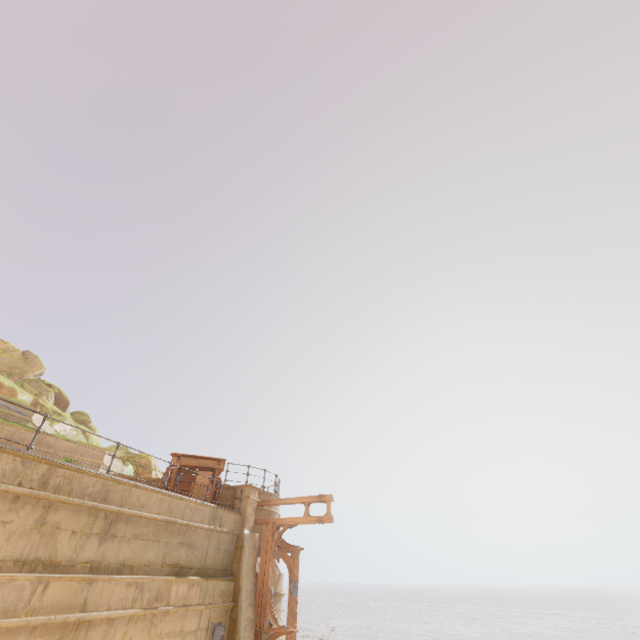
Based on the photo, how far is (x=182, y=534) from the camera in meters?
10.7

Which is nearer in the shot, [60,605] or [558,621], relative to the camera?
[60,605]

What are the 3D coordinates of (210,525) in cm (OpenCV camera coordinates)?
(-395, 747, 1193)

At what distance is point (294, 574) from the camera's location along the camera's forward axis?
1482 centimetres

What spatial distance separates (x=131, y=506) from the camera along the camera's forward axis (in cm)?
932

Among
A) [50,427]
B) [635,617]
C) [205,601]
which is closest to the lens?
[205,601]

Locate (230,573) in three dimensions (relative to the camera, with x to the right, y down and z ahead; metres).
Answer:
(-3.32, 9.54, 12.34)

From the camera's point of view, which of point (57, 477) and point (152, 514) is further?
point (152, 514)

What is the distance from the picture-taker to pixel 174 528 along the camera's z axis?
10477mm

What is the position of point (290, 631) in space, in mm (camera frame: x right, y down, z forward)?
(-1038, 11078, 11684)

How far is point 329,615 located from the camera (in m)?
74.8

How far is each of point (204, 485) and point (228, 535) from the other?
2063 mm

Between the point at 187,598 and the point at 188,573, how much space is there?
630 mm

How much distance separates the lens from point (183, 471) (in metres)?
14.2

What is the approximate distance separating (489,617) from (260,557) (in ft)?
301

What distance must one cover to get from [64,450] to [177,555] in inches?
298

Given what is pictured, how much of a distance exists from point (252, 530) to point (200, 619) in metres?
3.57

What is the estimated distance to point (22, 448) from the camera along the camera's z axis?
1296 cm

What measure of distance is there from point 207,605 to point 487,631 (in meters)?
66.8

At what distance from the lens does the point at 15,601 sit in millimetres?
6490

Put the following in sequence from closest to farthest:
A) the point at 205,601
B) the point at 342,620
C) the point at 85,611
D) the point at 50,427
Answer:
the point at 85,611 → the point at 205,601 → the point at 50,427 → the point at 342,620

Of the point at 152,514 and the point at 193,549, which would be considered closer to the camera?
the point at 152,514

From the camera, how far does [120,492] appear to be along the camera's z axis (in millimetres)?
9113
